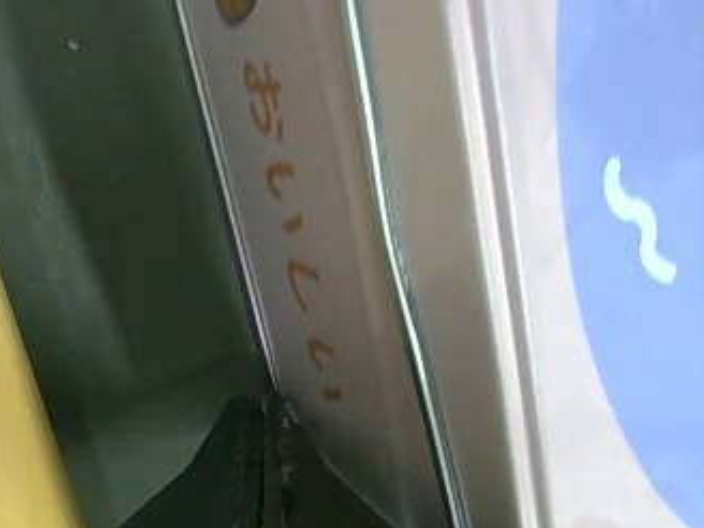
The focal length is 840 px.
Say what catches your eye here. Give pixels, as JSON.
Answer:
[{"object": "lid", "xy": [677, 116]}]

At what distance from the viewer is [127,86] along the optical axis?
0.433 feet

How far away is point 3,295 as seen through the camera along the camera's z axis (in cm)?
12.4

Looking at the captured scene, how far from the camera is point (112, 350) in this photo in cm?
13.8

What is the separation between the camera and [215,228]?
0.144m

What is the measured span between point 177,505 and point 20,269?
0.056 metres

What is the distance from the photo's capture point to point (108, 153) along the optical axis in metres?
0.132

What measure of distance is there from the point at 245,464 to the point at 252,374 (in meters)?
0.044

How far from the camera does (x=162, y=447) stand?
145mm

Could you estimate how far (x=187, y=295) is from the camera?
143mm

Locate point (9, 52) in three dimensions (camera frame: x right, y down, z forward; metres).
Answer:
(-0.051, -0.032, 0.123)

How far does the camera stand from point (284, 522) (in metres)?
0.089

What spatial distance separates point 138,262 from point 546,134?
0.073m

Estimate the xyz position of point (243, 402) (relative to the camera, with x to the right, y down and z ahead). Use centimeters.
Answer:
(-1.8, 2.3, 13.7)

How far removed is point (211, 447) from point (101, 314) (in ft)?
0.117
